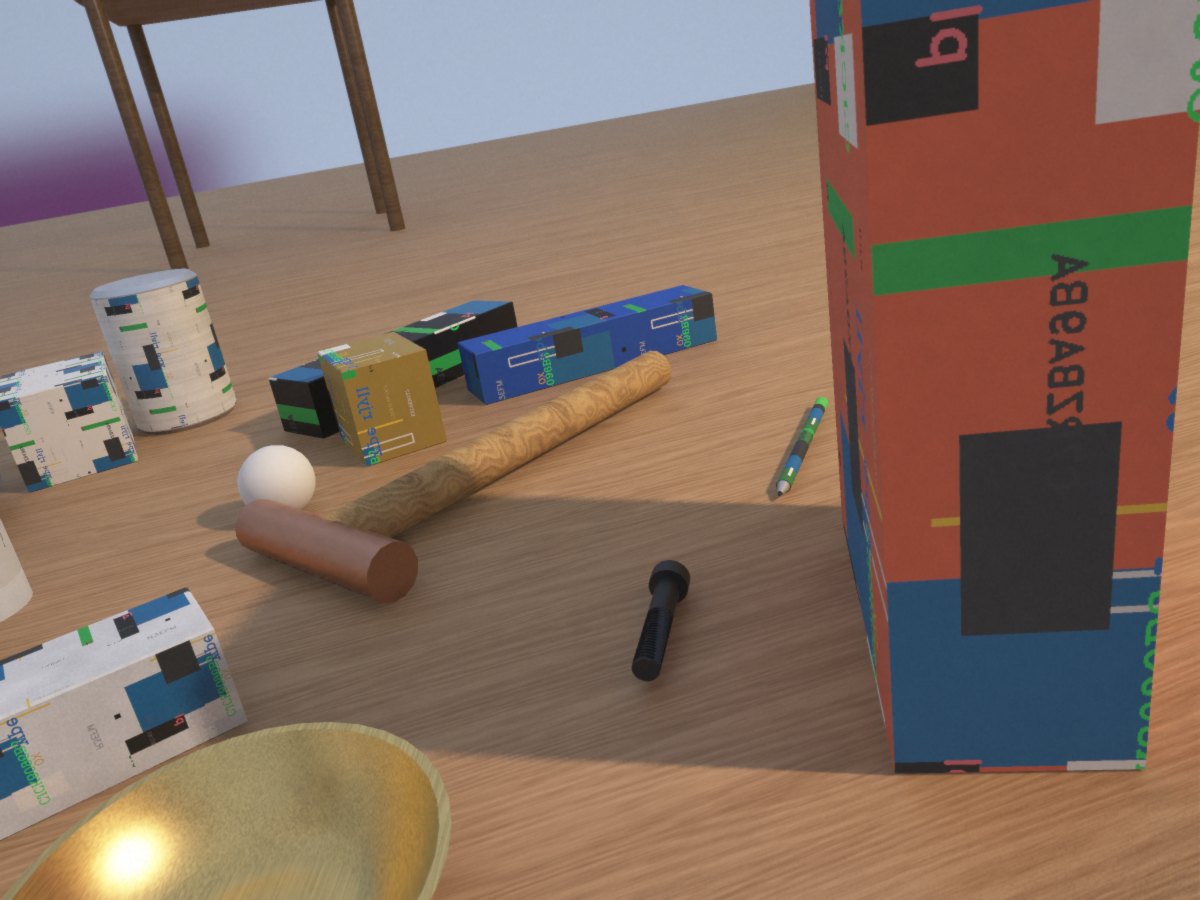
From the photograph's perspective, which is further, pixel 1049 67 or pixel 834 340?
pixel 834 340

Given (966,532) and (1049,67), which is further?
(966,532)

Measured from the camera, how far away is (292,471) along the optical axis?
48.3 cm

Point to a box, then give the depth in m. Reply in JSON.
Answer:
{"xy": [383, 397], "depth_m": 0.546}

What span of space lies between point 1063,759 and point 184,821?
0.805 ft

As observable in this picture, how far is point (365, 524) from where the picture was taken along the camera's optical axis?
0.430 metres

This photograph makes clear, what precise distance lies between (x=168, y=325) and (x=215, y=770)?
1.554 ft

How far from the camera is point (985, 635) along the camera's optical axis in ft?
0.777

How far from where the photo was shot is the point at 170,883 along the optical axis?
25.2 centimetres

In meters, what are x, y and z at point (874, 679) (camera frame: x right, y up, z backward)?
(0.089, -0.075, -0.298)

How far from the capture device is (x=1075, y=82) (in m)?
0.185

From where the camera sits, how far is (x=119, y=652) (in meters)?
0.309

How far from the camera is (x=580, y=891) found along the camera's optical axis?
9.37 inches

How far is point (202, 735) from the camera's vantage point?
32.1cm

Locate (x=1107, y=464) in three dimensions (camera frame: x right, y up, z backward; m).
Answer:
(0.119, -0.003, -0.215)

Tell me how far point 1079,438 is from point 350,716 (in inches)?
9.76

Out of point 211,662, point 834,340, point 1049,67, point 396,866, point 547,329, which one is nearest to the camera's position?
point 1049,67

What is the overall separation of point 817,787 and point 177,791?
0.183m
